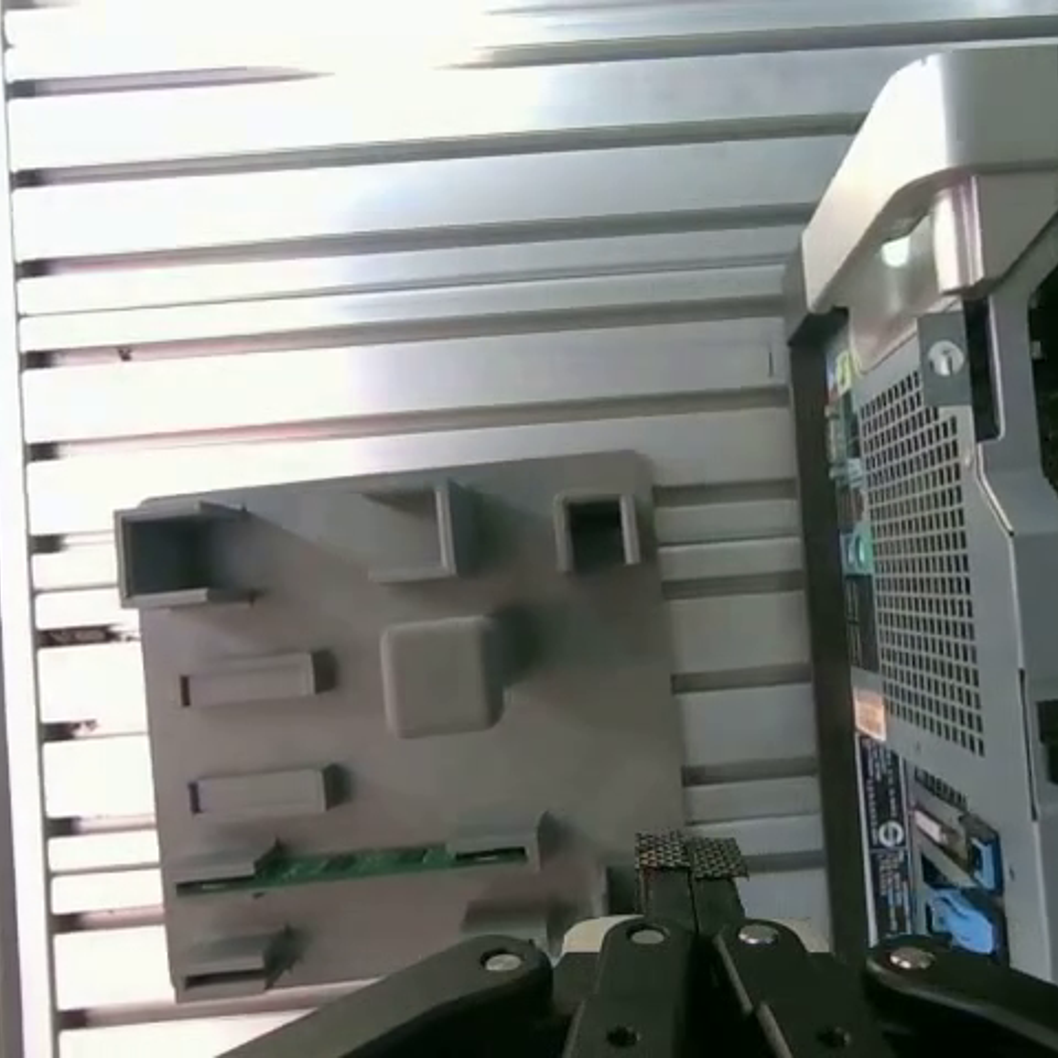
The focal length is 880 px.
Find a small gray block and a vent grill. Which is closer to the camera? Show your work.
Small gray block: pixel (441, 666), depth ~ 22.5 cm
Vent grill: pixel (907, 439), depth ~ 27.2 cm
Compare the depths: 22.5 < 27.2
Closer to the camera: small gray block
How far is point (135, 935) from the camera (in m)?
0.361
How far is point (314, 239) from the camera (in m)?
0.374
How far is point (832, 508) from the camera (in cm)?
35.5
